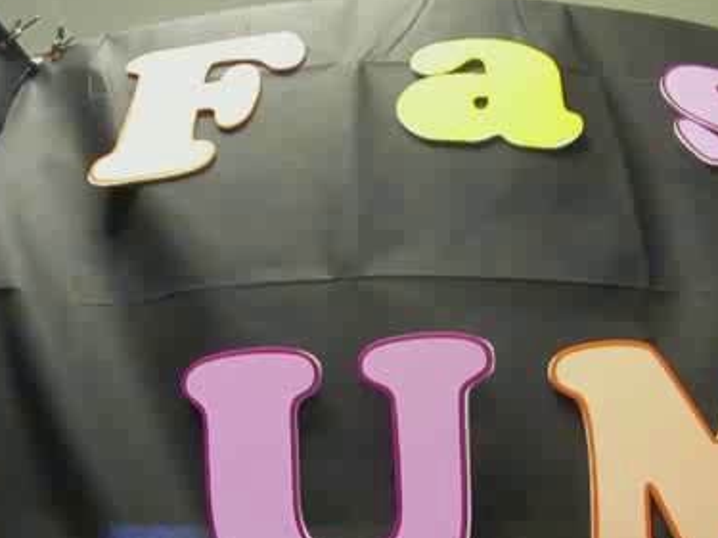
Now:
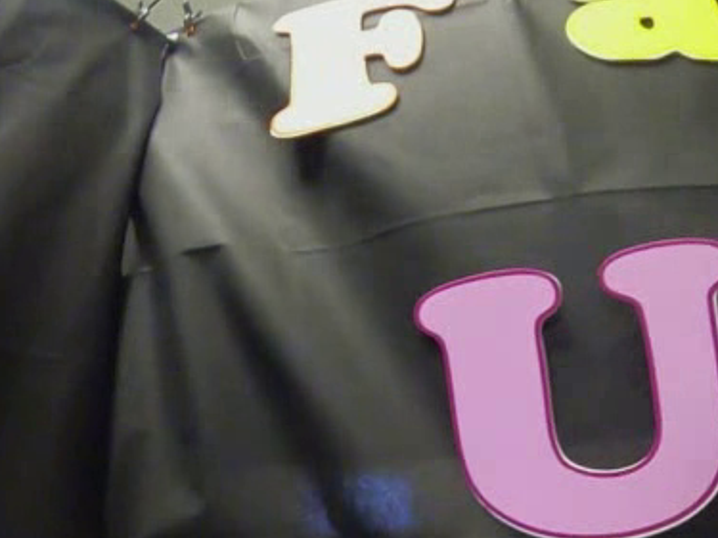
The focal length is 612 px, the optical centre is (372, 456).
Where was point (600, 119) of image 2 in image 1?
[401, 201]
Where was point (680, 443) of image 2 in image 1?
[419, 531]
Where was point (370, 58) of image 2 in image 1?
[201, 112]
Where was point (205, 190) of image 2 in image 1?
[15, 229]
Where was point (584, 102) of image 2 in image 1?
[391, 181]
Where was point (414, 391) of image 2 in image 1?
[174, 456]
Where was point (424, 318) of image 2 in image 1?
[189, 387]
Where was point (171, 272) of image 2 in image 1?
out of view
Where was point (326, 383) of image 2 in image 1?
[88, 439]
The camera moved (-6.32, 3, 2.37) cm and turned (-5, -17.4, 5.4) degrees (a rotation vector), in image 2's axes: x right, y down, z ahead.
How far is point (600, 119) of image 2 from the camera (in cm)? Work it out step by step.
Match in image 1: (401, 201)
Lens distortion: too large to triangulate
Estimated depth ≈ 52.8 cm
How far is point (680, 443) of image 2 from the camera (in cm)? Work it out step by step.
Match in image 1: (419, 531)
Lens distortion: too large to triangulate
Estimated depth ≈ 51.5 cm
